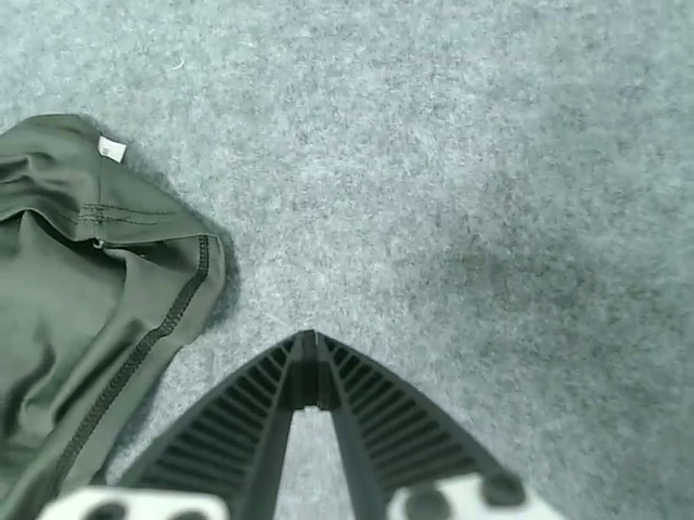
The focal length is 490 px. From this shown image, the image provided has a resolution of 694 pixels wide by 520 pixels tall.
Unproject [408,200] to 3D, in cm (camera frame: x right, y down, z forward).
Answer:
(3.2, -3.0, 24.5)

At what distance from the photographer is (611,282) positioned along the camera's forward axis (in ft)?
0.721

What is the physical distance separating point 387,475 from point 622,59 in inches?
9.56

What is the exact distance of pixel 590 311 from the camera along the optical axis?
0.720 feet

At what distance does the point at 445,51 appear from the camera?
258 mm

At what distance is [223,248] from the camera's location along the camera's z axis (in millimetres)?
245

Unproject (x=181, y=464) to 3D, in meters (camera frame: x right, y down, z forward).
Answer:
(-0.028, 0.035, 0.084)

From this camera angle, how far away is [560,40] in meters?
0.247

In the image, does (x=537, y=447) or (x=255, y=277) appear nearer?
(x=537, y=447)

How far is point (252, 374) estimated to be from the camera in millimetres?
114

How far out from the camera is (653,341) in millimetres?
213

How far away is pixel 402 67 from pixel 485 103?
0.048 meters

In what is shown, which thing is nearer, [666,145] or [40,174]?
[666,145]

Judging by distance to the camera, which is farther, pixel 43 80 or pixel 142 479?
pixel 43 80

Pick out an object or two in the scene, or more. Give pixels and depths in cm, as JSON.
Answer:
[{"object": "crumpled olive shirt", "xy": [76, 271], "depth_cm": 23.2}]

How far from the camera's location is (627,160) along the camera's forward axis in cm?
22.9

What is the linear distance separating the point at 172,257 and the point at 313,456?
0.121 metres

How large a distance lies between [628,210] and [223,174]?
0.200 metres
